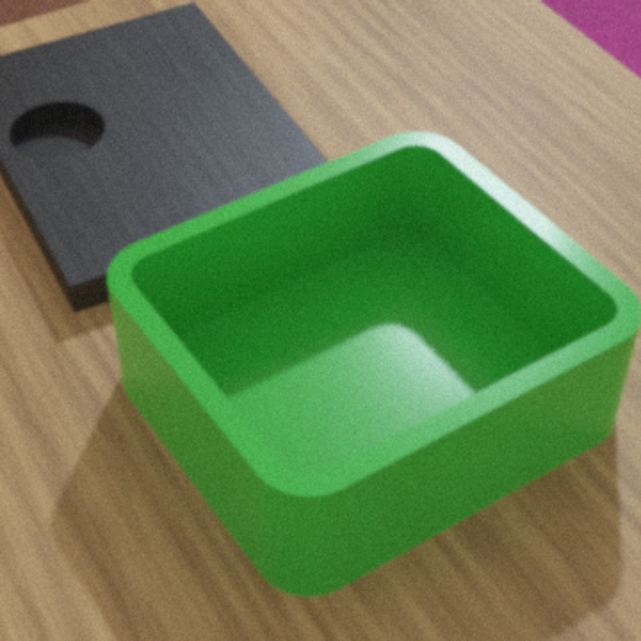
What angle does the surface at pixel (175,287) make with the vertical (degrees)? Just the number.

0

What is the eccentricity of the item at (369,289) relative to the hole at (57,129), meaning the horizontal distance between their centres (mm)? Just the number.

144

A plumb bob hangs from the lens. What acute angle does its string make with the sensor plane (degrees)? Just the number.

45

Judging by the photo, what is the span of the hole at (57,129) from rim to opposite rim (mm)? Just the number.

32

